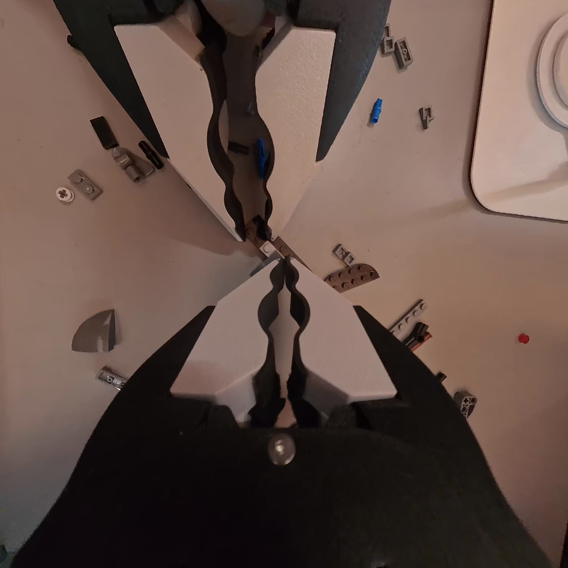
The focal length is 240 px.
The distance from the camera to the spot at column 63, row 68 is 134 mm.
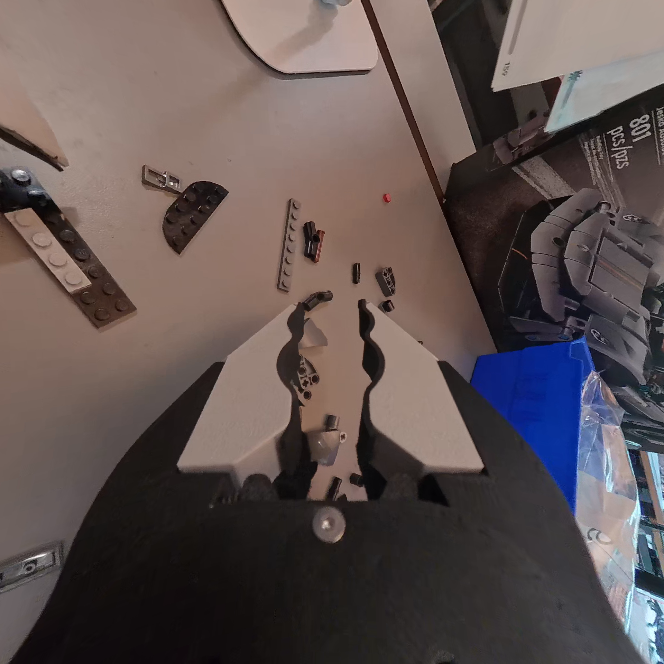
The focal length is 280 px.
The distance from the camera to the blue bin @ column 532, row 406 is 259 mm.
